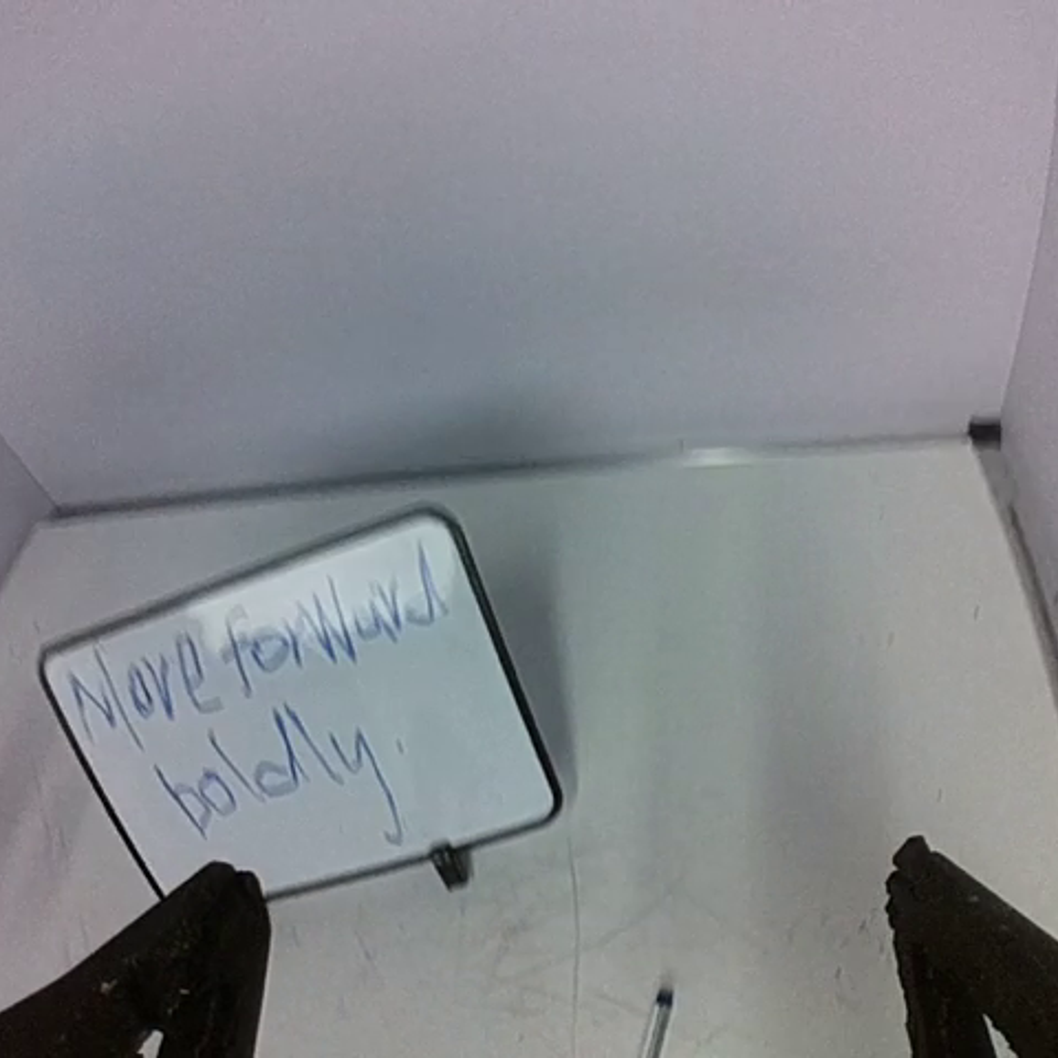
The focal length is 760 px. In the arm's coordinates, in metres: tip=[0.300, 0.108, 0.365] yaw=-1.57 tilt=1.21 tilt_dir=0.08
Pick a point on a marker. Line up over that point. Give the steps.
Marker: at (662, 1008)
Spot straight below the gripper: (701, 1049)
Offset right in the picture: about -0.022 m
Offset up in the picture: about 0.028 m
Picture right, in the arm's axes = (cos(yaw), sin(yaw)) = (cos(-1.57), sin(-1.57)) = (0.001, -1.000)
Picture up, in the arm's axes = (-sin(yaw), cos(yaw)) = (1.000, 0.001)
Move = offset right * picture right + offset up * picture up = -0.022 * (0.001, -1.000) + 0.028 * (1.000, 0.001) = (0.028, 0.022) m
New position = tip + move = (0.300, 0.108) + (0.028, 0.022) = (0.328, 0.130) m
Distance to move = sqrt(0.028^2 + 0.022^2) = 0.036 m
Lined up already (within 0.02 m)? 0.036 >= 0.02, so no
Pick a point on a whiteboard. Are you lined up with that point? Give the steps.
Whiteboard: at (309, 721)
Spot straight below the gripper: (701, 1049)
Offset right in the picture: about -0.212 m
Offset up in the picture: about 0.180 m
Picture right, in the arm's axes = (cos(yaw), sin(yaw)) = (cos(-1.57), sin(-1.57)) = (0.001, -1.000)
Picture up, in the arm's axes = (-sin(yaw), cos(yaw)) = (1.000, 0.001)
Move = offset right * picture right + offset up * picture up = -0.212 * (0.001, -1.000) + 0.180 * (1.000, 0.001) = (0.180, 0.212) m
New position = tip + move = (0.300, 0.108) + (0.180, 0.212) = (0.480, 0.320) m
Distance to move = sqrt(0.180^2 + 0.212^2) = 0.278 m
Lined up (within 0.02 m)? 0.278 >= 0.02, so no
